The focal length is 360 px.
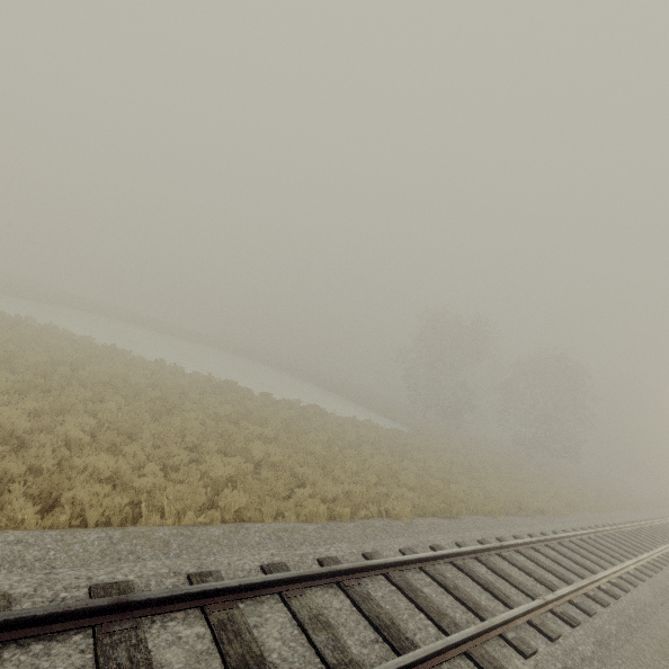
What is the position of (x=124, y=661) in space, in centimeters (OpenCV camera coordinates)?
(-187, 292, 309)

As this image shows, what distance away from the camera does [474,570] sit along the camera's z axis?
731 centimetres

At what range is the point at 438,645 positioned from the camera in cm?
445

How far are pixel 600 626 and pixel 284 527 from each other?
6.49 meters

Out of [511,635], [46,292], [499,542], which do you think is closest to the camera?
[511,635]

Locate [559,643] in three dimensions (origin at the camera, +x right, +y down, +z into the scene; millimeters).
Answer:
(3715, 5140, 5891)

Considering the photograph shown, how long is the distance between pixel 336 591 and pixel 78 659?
10.7ft

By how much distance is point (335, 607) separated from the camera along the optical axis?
483cm

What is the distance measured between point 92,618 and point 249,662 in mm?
1582

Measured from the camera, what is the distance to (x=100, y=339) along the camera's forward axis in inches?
982

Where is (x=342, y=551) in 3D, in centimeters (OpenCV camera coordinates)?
(15, 393, 638)

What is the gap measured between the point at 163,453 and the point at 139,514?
2.34m

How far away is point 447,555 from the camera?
7338 mm

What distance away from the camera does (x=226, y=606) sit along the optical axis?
4100 millimetres

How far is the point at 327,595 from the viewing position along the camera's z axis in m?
5.03

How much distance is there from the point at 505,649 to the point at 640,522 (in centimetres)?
2301

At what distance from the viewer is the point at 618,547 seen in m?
13.5

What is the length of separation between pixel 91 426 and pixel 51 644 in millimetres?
6809

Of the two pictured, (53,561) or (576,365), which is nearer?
(53,561)

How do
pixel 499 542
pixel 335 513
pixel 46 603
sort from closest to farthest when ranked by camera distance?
pixel 46 603 → pixel 335 513 → pixel 499 542

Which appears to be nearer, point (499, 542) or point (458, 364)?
point (499, 542)

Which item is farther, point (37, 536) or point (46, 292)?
point (46, 292)
